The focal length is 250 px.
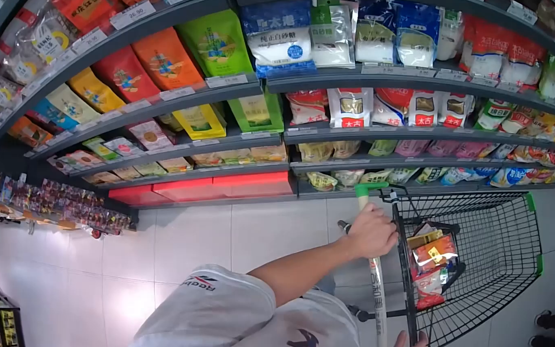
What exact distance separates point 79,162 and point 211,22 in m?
0.973

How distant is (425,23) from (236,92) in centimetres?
53.6

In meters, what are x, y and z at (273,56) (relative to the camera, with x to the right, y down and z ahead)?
(-0.007, -0.277, 0.541)

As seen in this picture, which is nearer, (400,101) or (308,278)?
(308,278)

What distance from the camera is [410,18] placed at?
0.465 metres

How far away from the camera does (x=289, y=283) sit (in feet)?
1.270

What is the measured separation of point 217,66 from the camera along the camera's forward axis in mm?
573

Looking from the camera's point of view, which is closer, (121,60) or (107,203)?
(121,60)

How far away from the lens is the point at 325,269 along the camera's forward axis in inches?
16.87

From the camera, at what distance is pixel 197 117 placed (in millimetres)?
800

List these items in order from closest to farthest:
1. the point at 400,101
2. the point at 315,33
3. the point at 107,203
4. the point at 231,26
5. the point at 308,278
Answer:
the point at 308,278 → the point at 231,26 → the point at 315,33 → the point at 400,101 → the point at 107,203

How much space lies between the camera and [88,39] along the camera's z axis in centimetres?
36.7

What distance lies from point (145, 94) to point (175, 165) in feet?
1.823

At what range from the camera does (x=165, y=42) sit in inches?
18.91

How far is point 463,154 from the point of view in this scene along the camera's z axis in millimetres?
974

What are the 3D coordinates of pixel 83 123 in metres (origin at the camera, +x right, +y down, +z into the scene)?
(-0.649, -0.200, 0.649)

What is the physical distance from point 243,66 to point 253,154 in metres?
0.541

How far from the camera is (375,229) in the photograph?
1.613ft

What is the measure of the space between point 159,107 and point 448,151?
120.4 centimetres

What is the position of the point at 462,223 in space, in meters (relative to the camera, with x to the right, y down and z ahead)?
(0.860, 0.193, 0.904)

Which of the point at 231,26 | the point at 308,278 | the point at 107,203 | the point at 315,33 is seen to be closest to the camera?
the point at 308,278

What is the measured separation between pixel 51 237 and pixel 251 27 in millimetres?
2794

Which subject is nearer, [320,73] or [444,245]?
[320,73]
